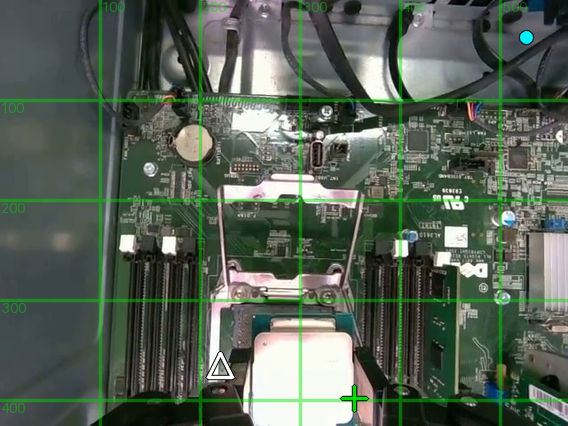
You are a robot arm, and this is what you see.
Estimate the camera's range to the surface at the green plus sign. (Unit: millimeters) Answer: 147mm
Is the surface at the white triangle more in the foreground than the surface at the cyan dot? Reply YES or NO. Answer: YES
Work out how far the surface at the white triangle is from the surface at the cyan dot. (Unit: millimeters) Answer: 266mm
